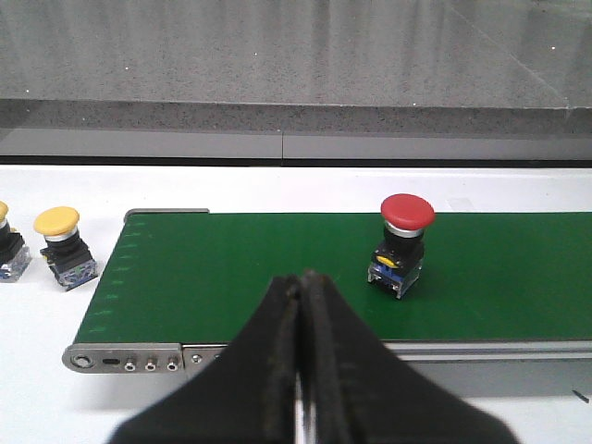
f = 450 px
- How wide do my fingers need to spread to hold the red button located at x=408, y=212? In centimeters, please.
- approximately 3.8 centimeters
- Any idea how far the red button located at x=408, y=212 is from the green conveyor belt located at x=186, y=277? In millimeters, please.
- approximately 184 millimeters
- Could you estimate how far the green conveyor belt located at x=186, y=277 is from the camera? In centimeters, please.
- approximately 37.0 centimeters
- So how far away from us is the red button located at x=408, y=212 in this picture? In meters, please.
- approximately 0.331 meters
